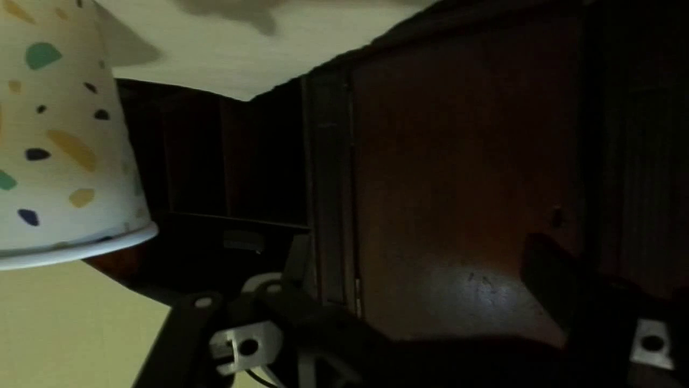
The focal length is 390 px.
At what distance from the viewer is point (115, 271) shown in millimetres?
543

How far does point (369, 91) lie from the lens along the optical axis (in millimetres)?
281

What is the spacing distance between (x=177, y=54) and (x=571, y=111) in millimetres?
248

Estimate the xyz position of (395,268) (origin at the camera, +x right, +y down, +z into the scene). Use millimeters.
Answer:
(34, 51, 280)

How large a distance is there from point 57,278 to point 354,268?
2.722ft

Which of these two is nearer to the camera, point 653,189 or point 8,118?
point 8,118

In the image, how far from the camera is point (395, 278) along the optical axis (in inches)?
11.07

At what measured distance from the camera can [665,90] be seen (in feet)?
0.58

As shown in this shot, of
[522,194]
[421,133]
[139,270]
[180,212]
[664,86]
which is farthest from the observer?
[139,270]

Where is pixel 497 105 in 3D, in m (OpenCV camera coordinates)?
(0.083, -0.050, 0.219)

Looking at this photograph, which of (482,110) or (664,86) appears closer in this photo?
(664,86)

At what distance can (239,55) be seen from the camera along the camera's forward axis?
28.1 cm

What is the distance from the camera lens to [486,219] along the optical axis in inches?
9.02

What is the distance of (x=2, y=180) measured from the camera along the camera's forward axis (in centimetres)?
14.6

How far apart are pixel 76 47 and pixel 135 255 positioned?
459 millimetres

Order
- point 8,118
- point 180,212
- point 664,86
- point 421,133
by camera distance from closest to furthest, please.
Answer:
point 8,118 → point 664,86 → point 421,133 → point 180,212

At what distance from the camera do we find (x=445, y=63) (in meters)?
0.24

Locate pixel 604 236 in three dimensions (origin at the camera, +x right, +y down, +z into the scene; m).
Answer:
(0.127, 0.020, 0.196)

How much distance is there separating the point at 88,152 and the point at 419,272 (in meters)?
0.20

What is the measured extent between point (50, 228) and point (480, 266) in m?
0.21

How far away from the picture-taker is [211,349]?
0.09 m

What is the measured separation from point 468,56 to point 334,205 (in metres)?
0.15
